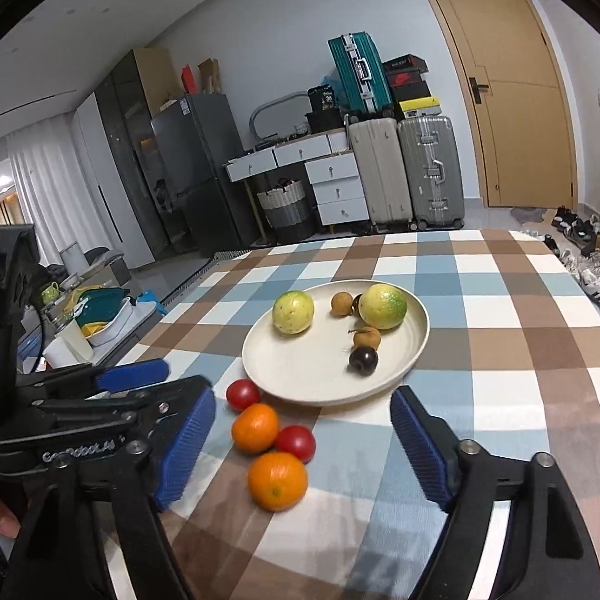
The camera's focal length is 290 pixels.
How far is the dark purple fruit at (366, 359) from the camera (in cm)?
25.9
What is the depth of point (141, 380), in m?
0.190
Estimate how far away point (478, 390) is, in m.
0.206
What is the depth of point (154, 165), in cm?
218.8
